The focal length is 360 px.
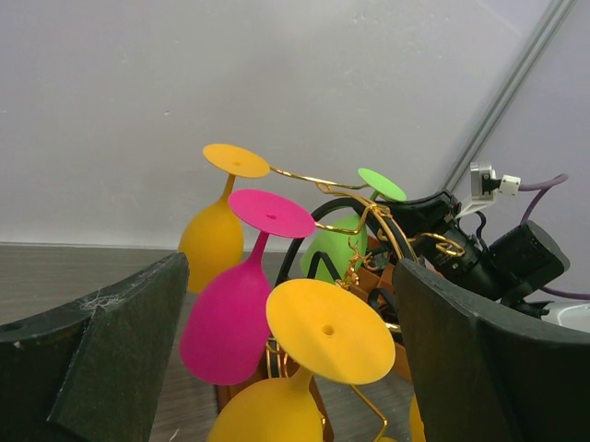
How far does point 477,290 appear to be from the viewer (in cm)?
42.6

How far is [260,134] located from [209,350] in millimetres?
408

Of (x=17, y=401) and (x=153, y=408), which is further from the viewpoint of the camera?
(x=153, y=408)

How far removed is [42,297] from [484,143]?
0.916 meters

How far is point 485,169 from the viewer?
407 mm

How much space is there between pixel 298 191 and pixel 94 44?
419 millimetres

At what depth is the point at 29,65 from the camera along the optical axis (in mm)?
438

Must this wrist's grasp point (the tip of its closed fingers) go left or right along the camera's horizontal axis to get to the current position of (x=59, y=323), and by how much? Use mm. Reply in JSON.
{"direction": "left", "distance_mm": 48}

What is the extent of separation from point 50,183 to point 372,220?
472mm

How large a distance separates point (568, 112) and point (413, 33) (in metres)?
0.365

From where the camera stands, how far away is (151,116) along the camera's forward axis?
53.2 cm

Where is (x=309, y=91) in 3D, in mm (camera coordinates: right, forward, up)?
(25, 620, 226)

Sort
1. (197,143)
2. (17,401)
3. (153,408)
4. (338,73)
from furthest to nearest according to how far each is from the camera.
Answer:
1. (338,73)
2. (197,143)
3. (153,408)
4. (17,401)

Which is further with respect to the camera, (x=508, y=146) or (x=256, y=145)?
(x=508, y=146)

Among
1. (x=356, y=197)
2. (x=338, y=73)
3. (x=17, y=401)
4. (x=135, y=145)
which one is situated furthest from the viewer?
(x=338, y=73)

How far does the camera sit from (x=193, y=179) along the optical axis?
618 millimetres

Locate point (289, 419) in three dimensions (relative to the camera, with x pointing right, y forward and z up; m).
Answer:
(-0.003, 0.199, -0.110)

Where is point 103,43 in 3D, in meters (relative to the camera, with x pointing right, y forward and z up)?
(-0.245, 0.458, 0.230)

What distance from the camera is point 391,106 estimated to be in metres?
0.714

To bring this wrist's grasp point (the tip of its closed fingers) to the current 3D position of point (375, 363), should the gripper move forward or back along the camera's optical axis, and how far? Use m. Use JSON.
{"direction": "forward", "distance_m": 0.026}

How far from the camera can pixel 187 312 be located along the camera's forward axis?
524 millimetres

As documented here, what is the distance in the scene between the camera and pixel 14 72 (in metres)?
0.435

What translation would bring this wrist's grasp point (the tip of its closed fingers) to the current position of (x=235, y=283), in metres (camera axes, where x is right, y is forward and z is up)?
(-0.049, 0.163, -0.035)

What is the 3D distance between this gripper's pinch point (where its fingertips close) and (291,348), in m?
0.046

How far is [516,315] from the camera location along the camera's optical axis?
0.286 ft

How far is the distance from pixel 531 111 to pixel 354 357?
828mm
